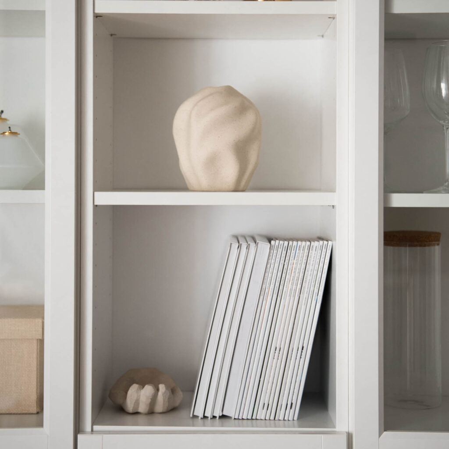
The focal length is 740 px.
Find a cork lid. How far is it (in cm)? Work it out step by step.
Position in the image: (411, 238)
Edge pixels: (383, 238), (440, 238)
Size in pixels = 440 - 383 = 57 px
Actual size ≈ 8.7 cm
Depth = focal length * actual size / size in pixels = 740 * 8.7 / 57 = 112.9 cm
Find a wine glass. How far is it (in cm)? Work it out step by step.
Position in the image: (394, 95)
Edge pixels: (387, 191), (397, 48)
Size in pixels = sqrt((397 - 387)^2 + (191 - 48)^2) = 143 px
Actual size ≈ 22.0 cm
Depth = focal length * actual size / size in pixels = 740 * 22.0 / 143 = 113.8 cm
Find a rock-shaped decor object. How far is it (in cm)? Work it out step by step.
Position in the image: (218, 139)
Edge pixels: (218, 87), (218, 190)
Size in pixels = 190 - 87 = 103 px
Actual size ≈ 16.6 cm
Depth = focal length * actual size / size in pixels = 740 * 16.6 / 103 = 119.3 cm
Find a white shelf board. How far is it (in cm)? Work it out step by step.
Position in the image: (212, 197)
Edge pixels: (94, 197), (334, 199)
Size in pixels = sqrt((334 - 94)^2 + (199 - 197)^2) = 240 px
Actual size ≈ 37.6 cm
Depth = focal length * actual size / size in pixels = 740 * 37.6 / 240 = 115.9 cm
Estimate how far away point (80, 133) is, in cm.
114.8
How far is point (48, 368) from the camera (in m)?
1.137
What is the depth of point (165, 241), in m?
1.376
